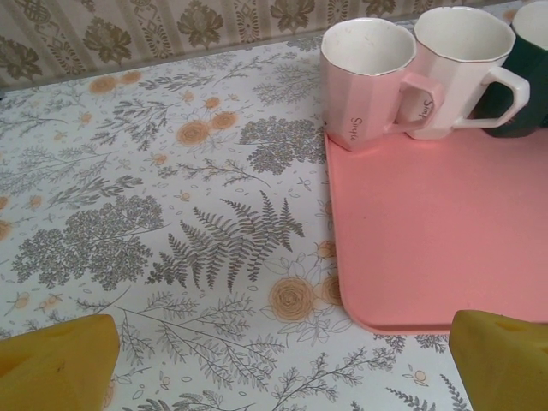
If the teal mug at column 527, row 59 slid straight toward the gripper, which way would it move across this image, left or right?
Left.

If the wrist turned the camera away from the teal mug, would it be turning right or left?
Left.

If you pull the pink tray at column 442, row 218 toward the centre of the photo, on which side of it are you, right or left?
Left.

